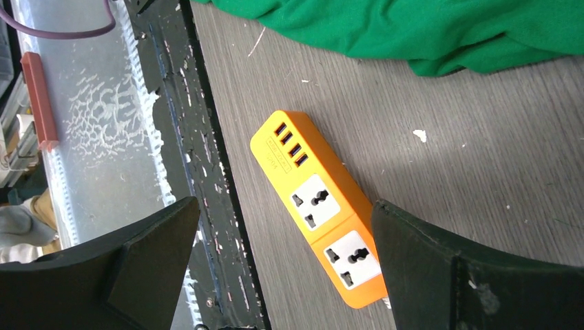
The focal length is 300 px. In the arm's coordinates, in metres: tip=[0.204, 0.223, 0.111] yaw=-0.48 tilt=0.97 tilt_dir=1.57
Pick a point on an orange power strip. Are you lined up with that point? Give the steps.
Orange power strip: pixel (327, 203)
Going straight down, the gripper lands at: (345, 188)
Gap right in the image ≈ -0.011 m
Gap up in the image ≈ -0.010 m
Image right, in the arm's axes = (cos(yaw), sin(yaw)) = (cos(-0.48), sin(-0.48)) = (0.887, -0.462)
Image up, in the arm's axes = (-sin(yaw), cos(yaw)) = (0.462, 0.887)
Move = gap right · image right + gap up · image up = -0.011 · (0.887, -0.462) + (-0.010) · (0.462, 0.887) = (-0.014, -0.004) m
New position = tip + move = (0.204, 0.223) + (-0.014, -0.004) = (0.190, 0.219) m
Length of the move = √((-0.014)² + (-0.004)²) = 0.015 m
Lined up (within 0.02 m)? 0.015 < 0.02, so yes
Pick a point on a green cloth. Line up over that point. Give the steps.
Green cloth: pixel (487, 36)
Going straight down, the gripper lands at: (345, 188)
Gap right in the image ≈ 0.084 m
Gap up in the image ≈ 0.085 m
Image right, in the arm's axes = (cos(yaw), sin(yaw)) = (cos(-0.48), sin(-0.48)) = (0.887, -0.462)
Image up, in the arm's axes = (-sin(yaw), cos(yaw)) = (0.462, 0.887)
Move = gap right · image right + gap up · image up = 0.084 · (0.887, -0.462) + 0.085 · (0.462, 0.887) = (0.114, 0.037) m
New position = tip + move = (0.204, 0.223) + (0.114, 0.037) = (0.318, 0.260) m
Length of the move = √(0.114² + 0.037²) = 0.120 m
Already lined up (within 0.02 m)? 0.120 ≥ 0.02, so no
